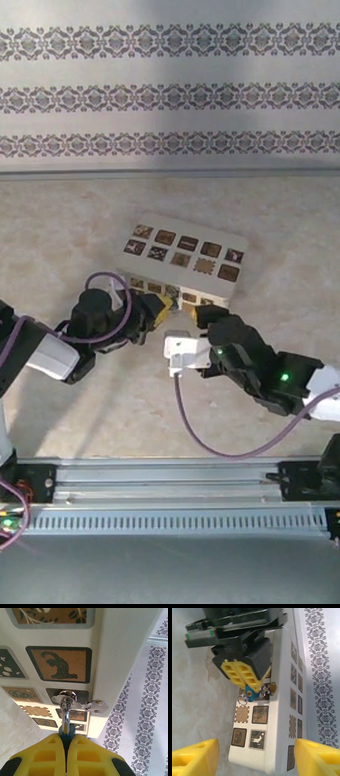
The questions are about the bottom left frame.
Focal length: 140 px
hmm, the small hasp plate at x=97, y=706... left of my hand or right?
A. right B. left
A. right
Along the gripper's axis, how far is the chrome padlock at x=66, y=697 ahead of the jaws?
0.012 m
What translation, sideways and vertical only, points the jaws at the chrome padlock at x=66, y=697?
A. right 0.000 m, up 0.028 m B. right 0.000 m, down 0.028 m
A. right 0.000 m, up 0.028 m
